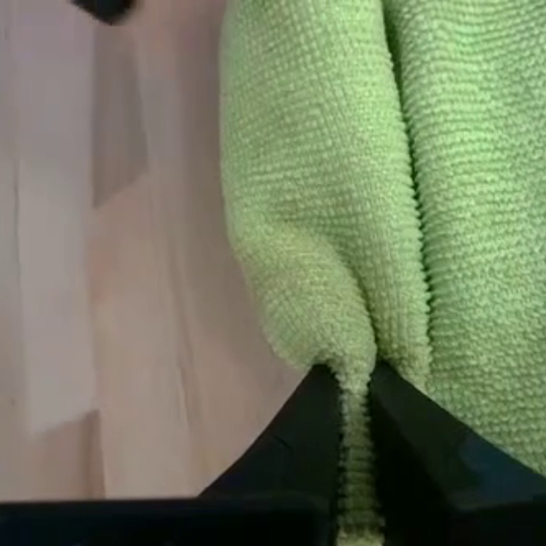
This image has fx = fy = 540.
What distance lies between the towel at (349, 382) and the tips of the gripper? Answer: 0.5 in
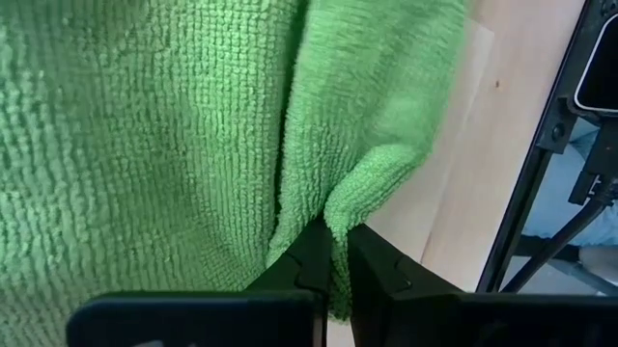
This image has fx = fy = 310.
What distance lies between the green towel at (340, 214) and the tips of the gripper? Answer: 0.5 in
